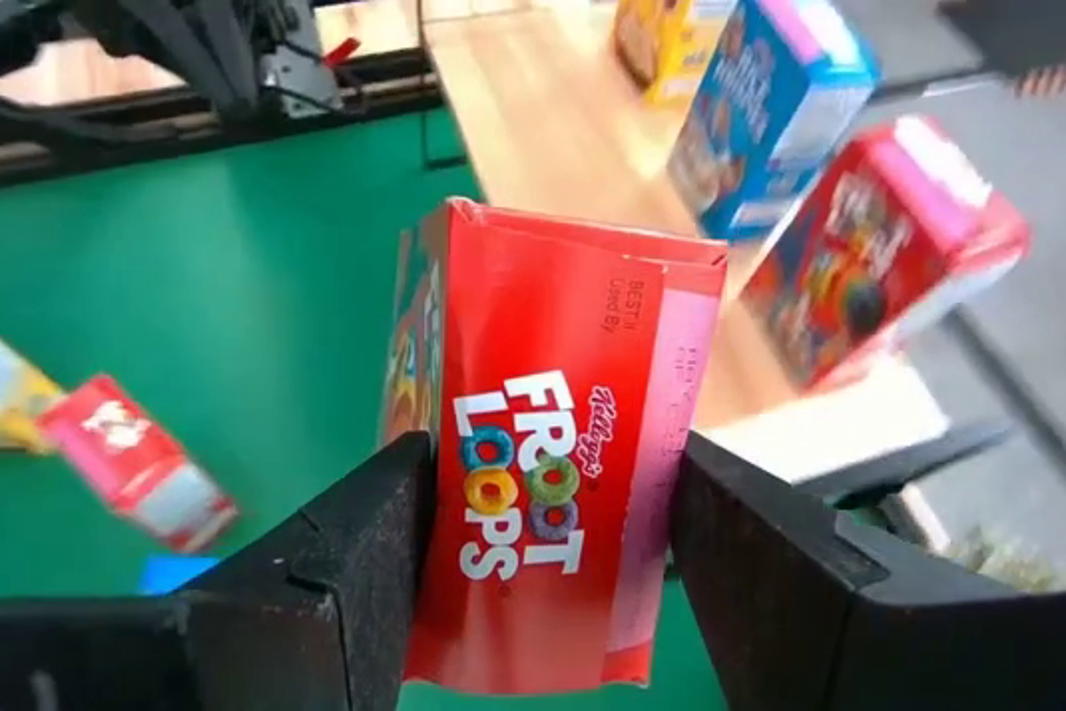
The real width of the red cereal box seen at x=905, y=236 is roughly 8cm.
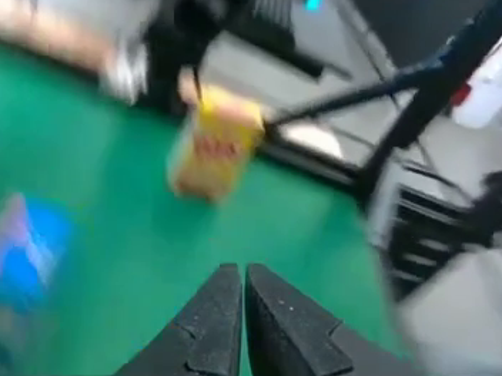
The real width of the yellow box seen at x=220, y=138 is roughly 8cm.
